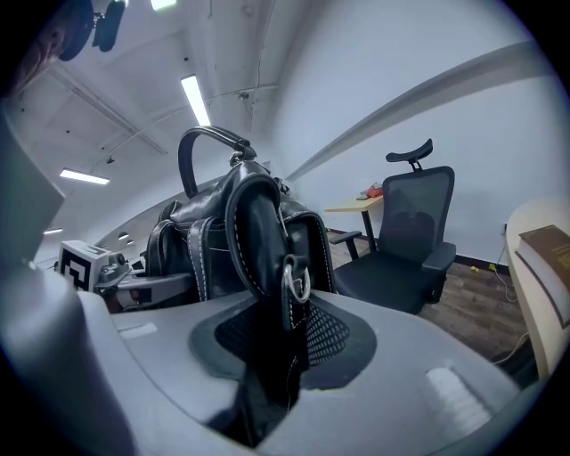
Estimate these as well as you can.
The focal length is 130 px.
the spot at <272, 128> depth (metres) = 2.85
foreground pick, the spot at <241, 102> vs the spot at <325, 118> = spot at <325, 118>
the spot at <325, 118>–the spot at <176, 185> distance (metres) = 3.69
